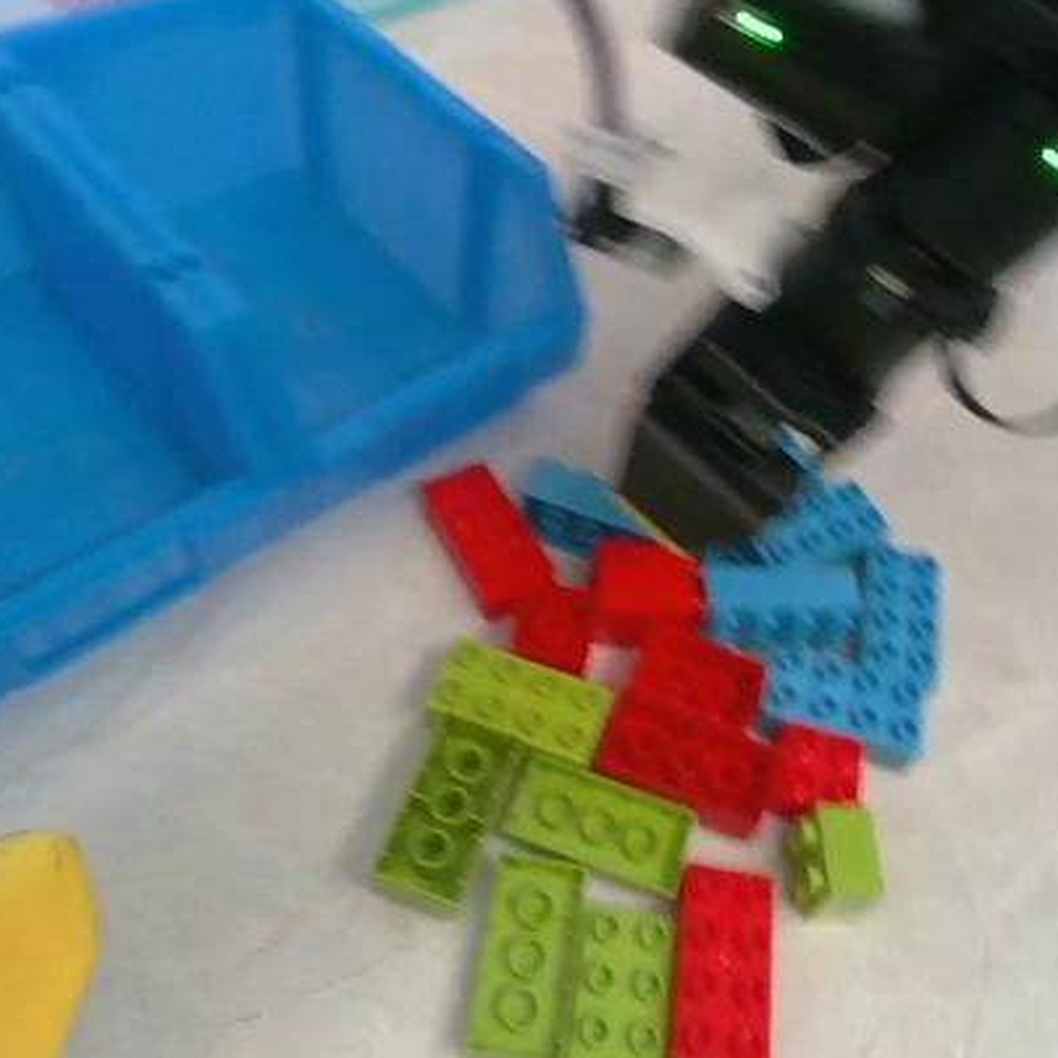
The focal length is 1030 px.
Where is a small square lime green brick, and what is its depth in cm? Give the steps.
Location: (833, 841)
Edge pixels: (832, 804), (838, 911)
Apparent size = sqrt((838 - 832)^2 + (911 - 804)^2) = 107 px
Actual size ≈ 3.5 cm
Depth = focal length * actual size / apparent size = 1030 * 3.5 / 107 = 33.7 cm
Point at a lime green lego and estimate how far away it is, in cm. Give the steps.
Location: (523, 985)
Edge pixels: (482, 953), (573, 967)
Apparent size = sqrt((573 - 482)^2 + (967 - 953)^2) = 92 px
Actual size ≈ 3.1 cm
Depth = focal length * actual size / apparent size = 1030 * 3.1 / 92 = 34.7 cm
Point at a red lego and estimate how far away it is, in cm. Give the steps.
Location: (723, 959)
Edge pixels: (676, 970), (771, 972)
Apparent size = sqrt((771 - 676)^2 + (972 - 970)^2) = 95 px
Actual size ≈ 3.2 cm
Depth = focal length * actual size / apparent size = 1030 * 3.2 / 95 = 34.7 cm
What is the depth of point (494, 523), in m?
0.430
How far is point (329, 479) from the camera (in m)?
0.405
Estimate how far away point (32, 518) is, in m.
0.421
